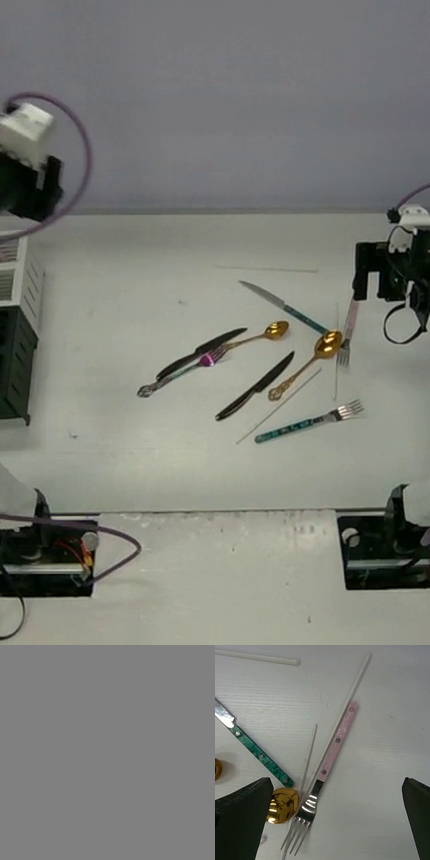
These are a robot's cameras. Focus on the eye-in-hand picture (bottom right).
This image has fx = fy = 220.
[INFO] the pink-handled fork at (336,745) camera distance: 297 millimeters
[INFO] the point at (219,793) camera distance: 312 millimeters
[INFO] the point at (405,849) camera distance: 286 millimeters
[INFO] the point at (239,761) camera distance: 312 millimeters
[INFO] the point at (294,763) camera distance: 305 millimeters
[INFO] the point at (305,668) camera distance: 311 millimeters
[INFO] estimated depth of the point at (404,851): 286 millimeters
